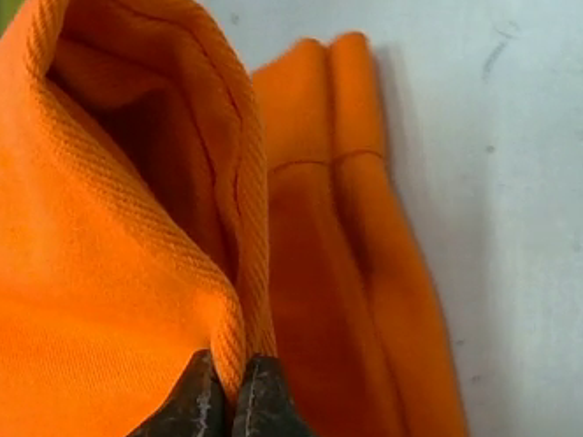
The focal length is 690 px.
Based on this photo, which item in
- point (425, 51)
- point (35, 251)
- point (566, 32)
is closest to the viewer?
point (35, 251)

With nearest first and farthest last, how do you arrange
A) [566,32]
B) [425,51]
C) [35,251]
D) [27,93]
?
[27,93] < [35,251] < [566,32] < [425,51]

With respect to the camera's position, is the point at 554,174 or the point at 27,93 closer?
the point at 27,93

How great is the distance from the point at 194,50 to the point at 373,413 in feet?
0.336

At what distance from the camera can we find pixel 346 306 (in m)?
0.195

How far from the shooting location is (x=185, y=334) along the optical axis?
145 millimetres

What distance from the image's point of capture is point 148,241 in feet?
0.445

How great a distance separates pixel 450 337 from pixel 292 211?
61mm

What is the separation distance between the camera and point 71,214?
0.145 m

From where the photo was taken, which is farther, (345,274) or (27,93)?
(345,274)

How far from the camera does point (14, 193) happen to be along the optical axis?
0.523ft

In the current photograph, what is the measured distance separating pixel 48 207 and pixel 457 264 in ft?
0.355

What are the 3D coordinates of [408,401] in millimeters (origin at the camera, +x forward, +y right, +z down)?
(182, 31, 49)

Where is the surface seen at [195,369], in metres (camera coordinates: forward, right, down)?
(0.127, -0.018, 0.028)

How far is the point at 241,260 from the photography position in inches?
5.61

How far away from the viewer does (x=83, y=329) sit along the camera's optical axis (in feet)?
0.539

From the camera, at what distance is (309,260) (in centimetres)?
20.4

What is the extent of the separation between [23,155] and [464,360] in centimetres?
12.1

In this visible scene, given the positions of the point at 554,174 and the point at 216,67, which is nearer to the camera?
the point at 216,67

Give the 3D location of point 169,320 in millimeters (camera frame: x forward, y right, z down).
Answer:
(146, -26, 22)

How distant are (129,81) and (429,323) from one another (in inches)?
3.94

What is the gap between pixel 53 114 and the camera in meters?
0.135

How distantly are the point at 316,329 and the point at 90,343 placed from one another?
0.065 m
